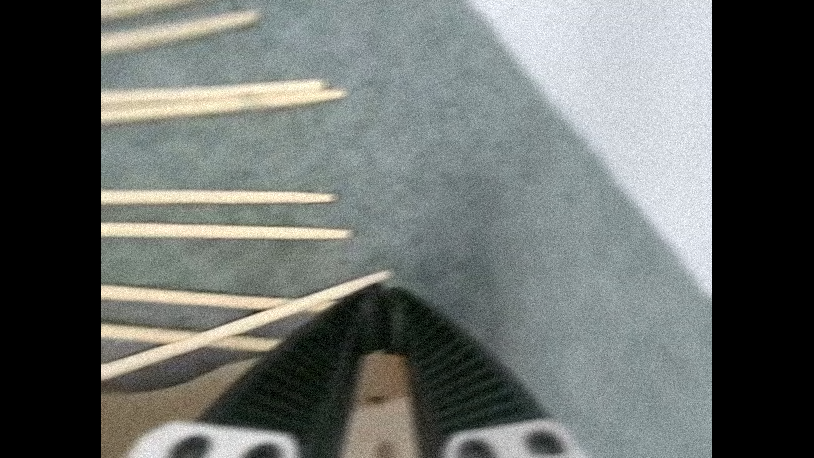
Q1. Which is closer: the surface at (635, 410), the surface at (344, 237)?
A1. the surface at (344, 237)

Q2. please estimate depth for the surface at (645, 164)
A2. 26.0 cm

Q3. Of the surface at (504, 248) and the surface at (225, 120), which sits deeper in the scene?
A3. the surface at (504, 248)

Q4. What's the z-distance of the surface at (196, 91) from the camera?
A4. 19.3 cm

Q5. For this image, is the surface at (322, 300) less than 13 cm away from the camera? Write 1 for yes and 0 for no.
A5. 0

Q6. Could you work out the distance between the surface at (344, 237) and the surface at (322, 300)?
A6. 3.3 cm

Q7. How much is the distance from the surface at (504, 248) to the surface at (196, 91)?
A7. 18.0 cm

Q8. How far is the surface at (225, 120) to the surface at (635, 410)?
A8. 30.0 cm

